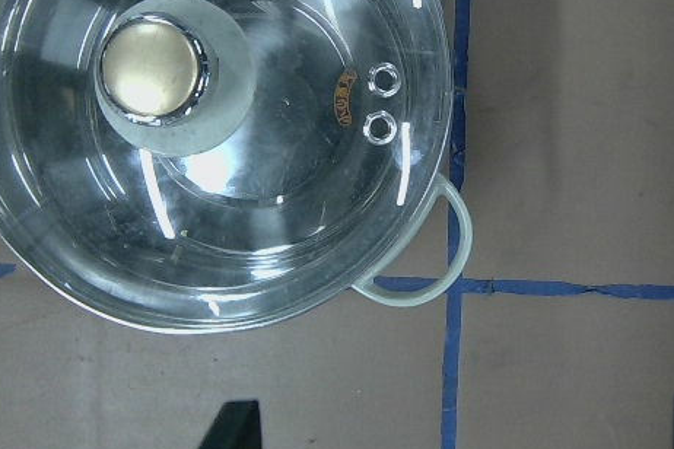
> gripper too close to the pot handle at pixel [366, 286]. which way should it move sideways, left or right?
right
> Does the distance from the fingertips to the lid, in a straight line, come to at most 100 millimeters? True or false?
false
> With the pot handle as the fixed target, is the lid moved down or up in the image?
down
